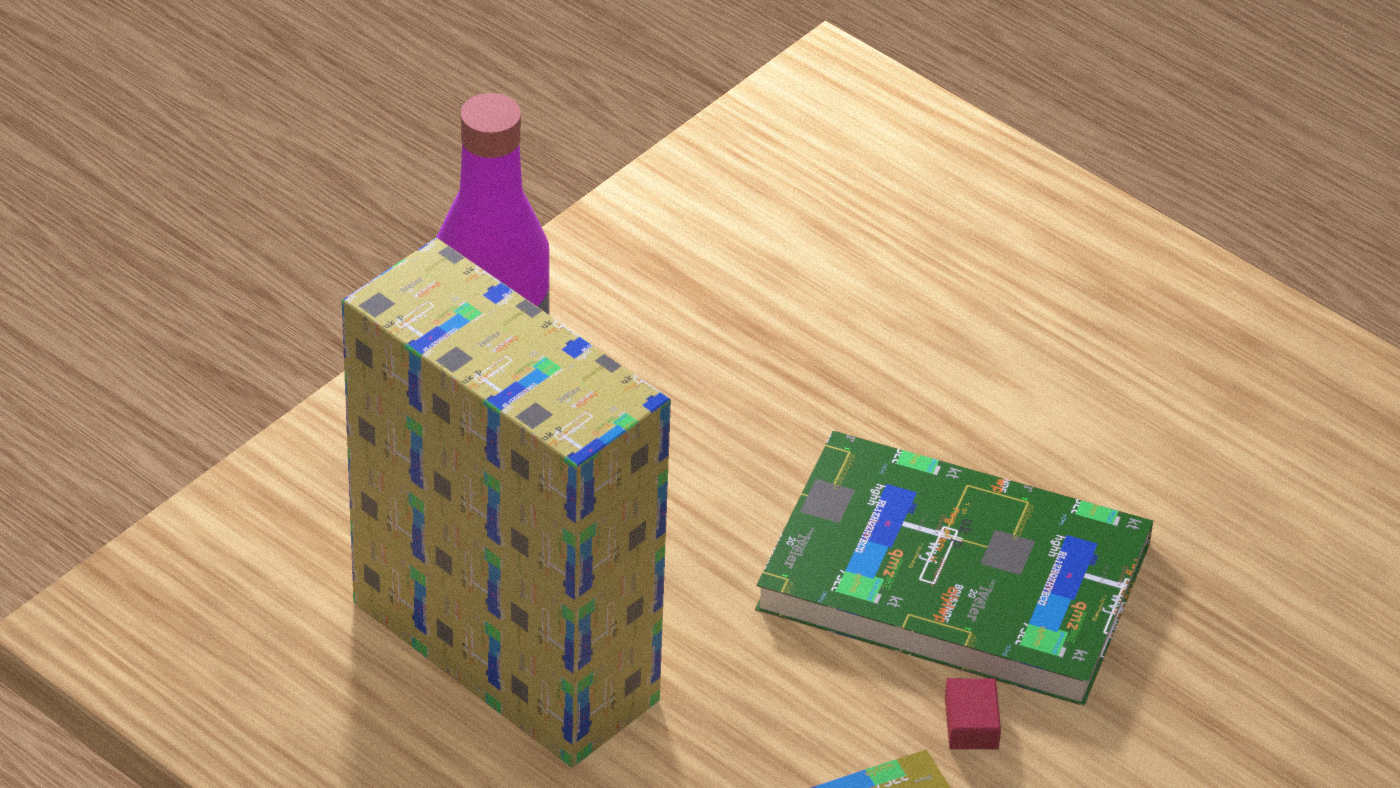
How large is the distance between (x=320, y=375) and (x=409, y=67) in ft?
1.284

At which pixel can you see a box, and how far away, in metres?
[506, 499], 2.016 metres

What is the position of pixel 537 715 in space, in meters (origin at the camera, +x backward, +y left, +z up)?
(-2.103, 0.081, -0.160)

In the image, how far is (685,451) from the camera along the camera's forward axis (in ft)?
7.439

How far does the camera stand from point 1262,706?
2151 millimetres

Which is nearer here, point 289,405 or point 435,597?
point 435,597

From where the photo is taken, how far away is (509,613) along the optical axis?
207.0 cm

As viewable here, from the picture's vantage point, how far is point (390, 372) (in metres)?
2.032

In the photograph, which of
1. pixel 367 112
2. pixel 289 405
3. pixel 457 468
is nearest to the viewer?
pixel 457 468

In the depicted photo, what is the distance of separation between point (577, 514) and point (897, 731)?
24.7 centimetres

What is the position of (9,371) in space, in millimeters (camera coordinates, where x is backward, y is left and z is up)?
(-3414, 559, 18)

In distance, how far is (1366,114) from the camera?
369.4 centimetres

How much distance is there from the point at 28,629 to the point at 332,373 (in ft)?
4.168

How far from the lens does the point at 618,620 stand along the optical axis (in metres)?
2.063

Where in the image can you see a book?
[955, 567]

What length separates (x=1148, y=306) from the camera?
236.0cm

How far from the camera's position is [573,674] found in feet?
6.747

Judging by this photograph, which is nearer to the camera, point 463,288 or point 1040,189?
point 463,288

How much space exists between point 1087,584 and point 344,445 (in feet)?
1.331
